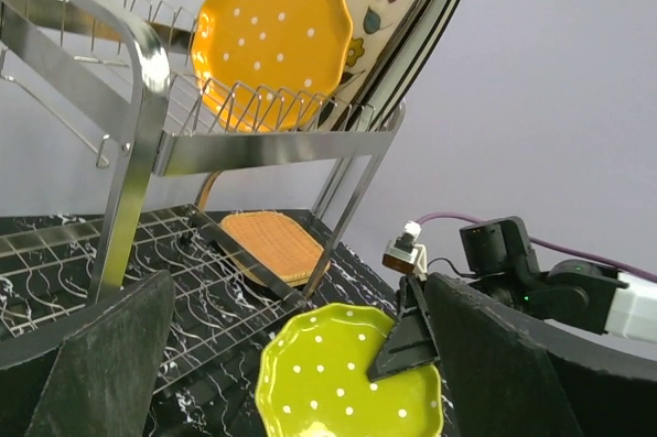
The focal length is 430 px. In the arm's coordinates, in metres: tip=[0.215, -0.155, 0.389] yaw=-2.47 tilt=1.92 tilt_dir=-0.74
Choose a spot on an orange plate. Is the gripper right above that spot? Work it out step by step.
Orange plate: pixel (275, 22)
Where the gripper would land: below the picture
Error right in the picture ≈ -0.061 m
Error up in the picture ≈ 0.382 m
Picture right, in the arm's axes = (cos(yaw), sin(yaw)) = (cos(-2.47), sin(-2.47)) = (-0.783, -0.622)
Picture up, in the arm's axes = (-sin(yaw), cos(yaw)) = (0.622, -0.783)
Move = error right · picture right + error up · picture up = -0.061 · (-0.783, -0.622) + 0.382 · (0.622, -0.783) = (0.285, -0.261) m
Goal = tip + move = (0.215, -0.155) + (0.285, -0.261) = (0.500, -0.416) m
Length of the move = √(0.285² + (-0.261)²) = 0.386 m
Lined up (within 0.02 m)? 0.386 ≥ 0.02, so no
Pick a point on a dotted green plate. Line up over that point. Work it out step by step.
Dotted green plate: pixel (347, 432)
Where the gripper would land: below the picture
Error right in the picture ≈ 0.156 m
Error up in the picture ≈ 0.164 m
Picture right, in the arm's axes = (cos(yaw), sin(yaw)) = (cos(-2.47), sin(-2.47)) = (-0.783, -0.622)
Picture up, in the arm's axes = (-sin(yaw), cos(yaw)) = (0.622, -0.783)
Move = error right · picture right + error up · picture up = 0.156 · (-0.783, -0.622) + 0.164 · (0.622, -0.783) = (-0.020, -0.225) m
Goal = tip + move = (0.215, -0.155) + (-0.020, -0.225) = (0.195, -0.380) m
Length of the move = √((-0.020)² + (-0.225)²) = 0.226 m
Lined up already (within 0.02 m)? 0.226 ≥ 0.02, so no
